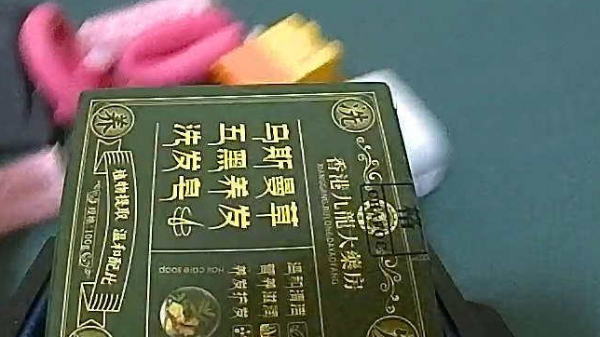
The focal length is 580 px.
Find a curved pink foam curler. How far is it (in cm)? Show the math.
Location: (49, 51)
Edges: (31, 79), (80, 46)
Span in pixels = √((80 − 31)² + (79 − 46)²) = 59 px
Actual span ≈ 2.6 cm
Distance = focal length × actual span ÷ span in pixels = 580 × 2.6 ÷ 59 = 25.6 cm
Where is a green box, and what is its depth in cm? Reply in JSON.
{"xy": [241, 270], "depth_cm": 9.0}
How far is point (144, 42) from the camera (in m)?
0.236
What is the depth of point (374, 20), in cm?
25.9
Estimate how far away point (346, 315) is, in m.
0.085
